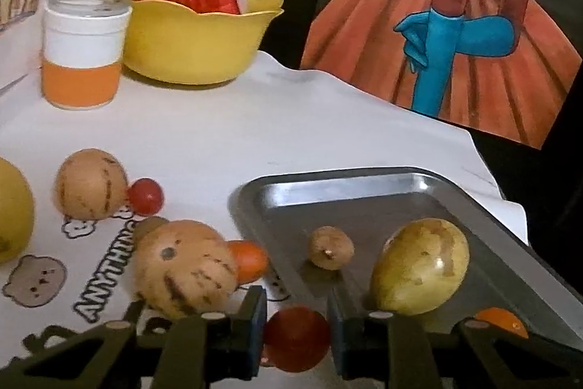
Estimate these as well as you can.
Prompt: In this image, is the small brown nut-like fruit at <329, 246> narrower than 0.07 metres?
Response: Yep

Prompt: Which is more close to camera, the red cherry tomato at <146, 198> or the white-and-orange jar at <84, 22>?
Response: Closer: the red cherry tomato

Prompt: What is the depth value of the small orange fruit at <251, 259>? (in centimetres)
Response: Somewhere near 23.4 centimetres.

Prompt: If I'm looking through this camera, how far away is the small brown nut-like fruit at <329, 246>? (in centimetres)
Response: I'd say 25.9 centimetres.

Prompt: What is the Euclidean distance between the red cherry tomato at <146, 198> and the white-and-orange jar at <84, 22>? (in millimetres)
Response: ~179 millimetres

